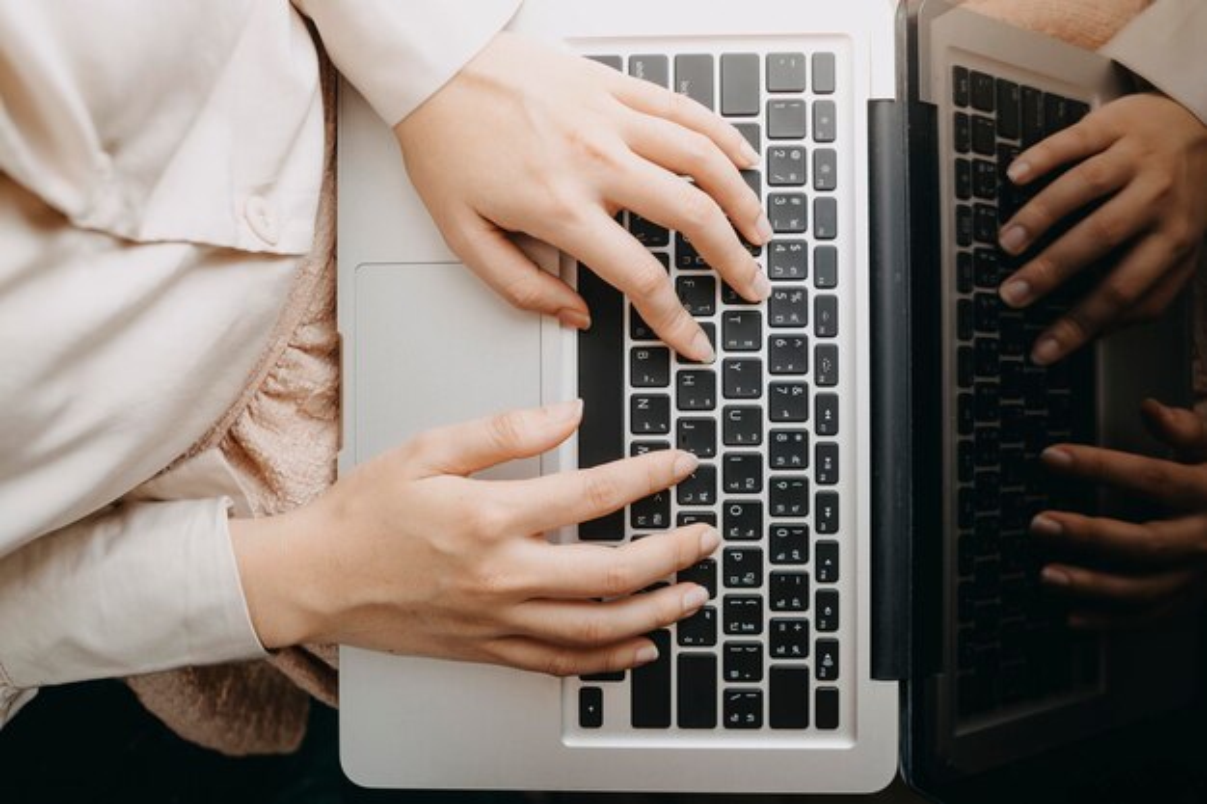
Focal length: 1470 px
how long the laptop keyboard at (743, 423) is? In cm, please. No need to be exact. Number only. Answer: 27
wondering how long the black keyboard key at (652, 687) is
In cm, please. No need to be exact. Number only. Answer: 4
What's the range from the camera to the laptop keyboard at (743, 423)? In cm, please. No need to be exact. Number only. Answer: 58
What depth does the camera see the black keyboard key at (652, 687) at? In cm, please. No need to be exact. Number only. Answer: 59
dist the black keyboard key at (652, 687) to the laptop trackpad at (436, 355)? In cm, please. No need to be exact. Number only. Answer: 16
